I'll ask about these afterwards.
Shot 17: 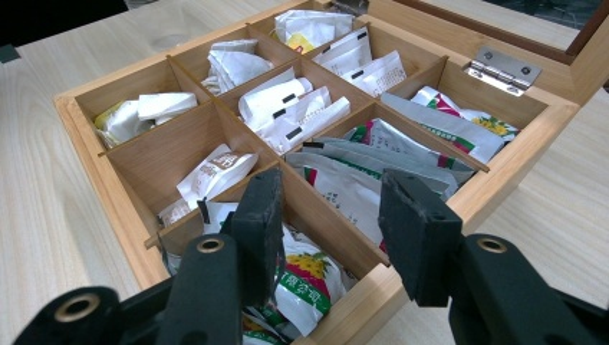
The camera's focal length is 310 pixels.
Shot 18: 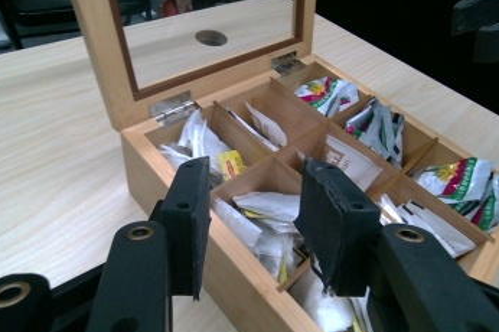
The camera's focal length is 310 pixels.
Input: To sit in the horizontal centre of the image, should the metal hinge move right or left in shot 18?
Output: right
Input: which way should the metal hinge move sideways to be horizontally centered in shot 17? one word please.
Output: left
